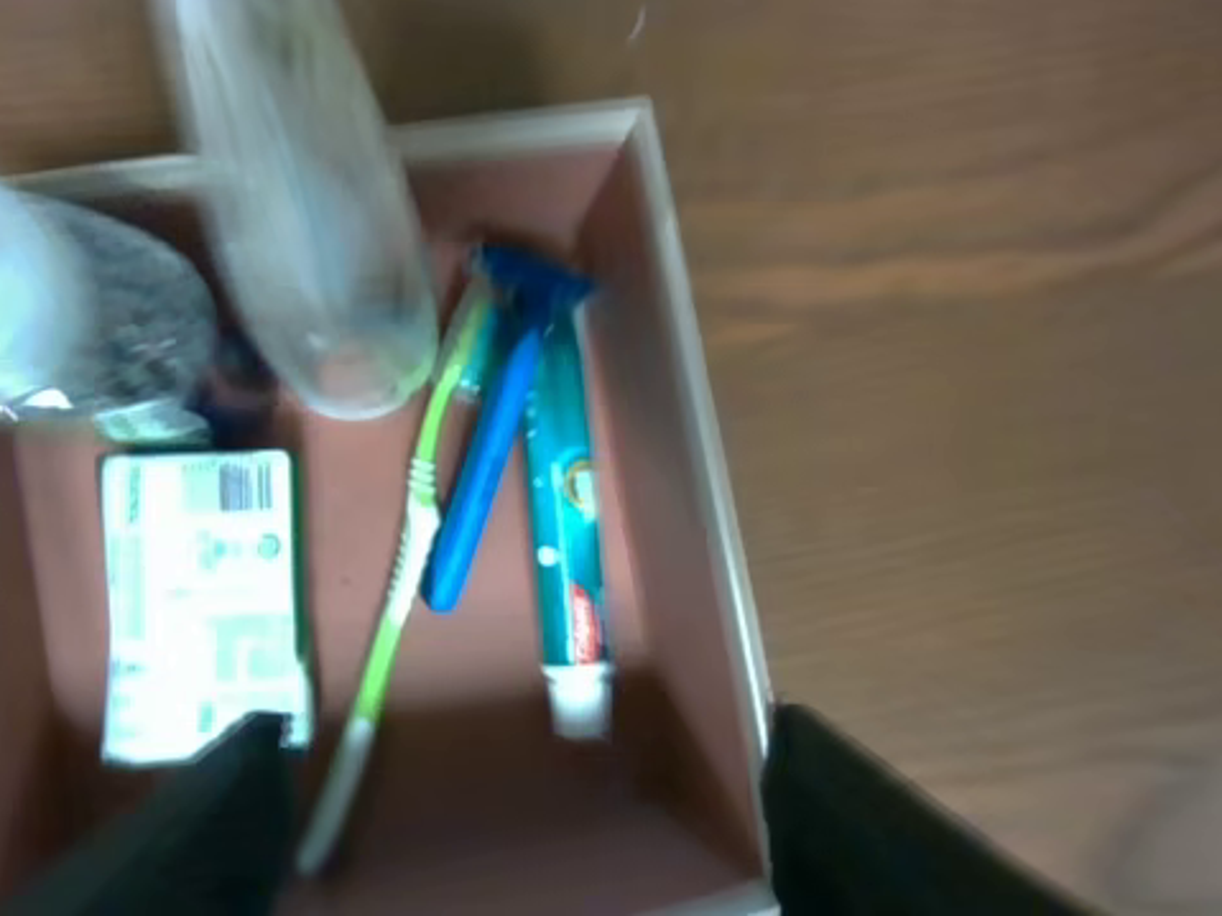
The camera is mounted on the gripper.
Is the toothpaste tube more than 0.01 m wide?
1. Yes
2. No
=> 1
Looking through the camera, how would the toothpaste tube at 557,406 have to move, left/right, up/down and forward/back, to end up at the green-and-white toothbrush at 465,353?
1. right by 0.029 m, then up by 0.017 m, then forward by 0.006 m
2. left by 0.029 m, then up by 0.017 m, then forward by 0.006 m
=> 2
